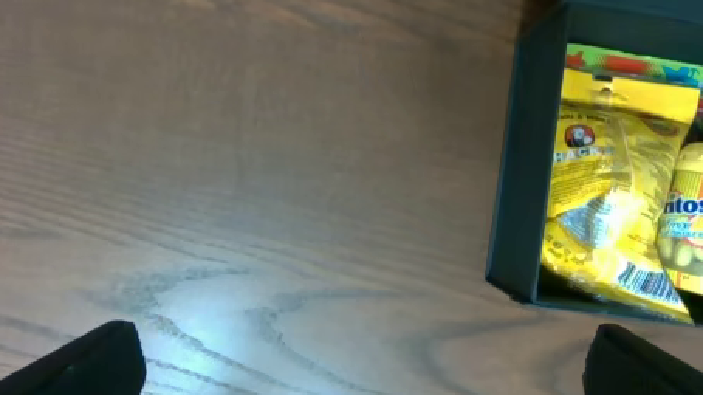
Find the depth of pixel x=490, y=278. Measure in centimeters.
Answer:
Approximately 36.2cm.
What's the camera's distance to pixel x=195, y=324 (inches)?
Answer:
Roughly 14.3in from the viewpoint.
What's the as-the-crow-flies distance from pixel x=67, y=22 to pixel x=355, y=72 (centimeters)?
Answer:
Somewhere around 21.2cm.
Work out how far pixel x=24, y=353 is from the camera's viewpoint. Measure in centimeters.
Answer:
36.2cm or so.
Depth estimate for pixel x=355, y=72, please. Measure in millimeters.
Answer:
Its depth is about 364mm.
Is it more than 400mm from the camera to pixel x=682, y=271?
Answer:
no
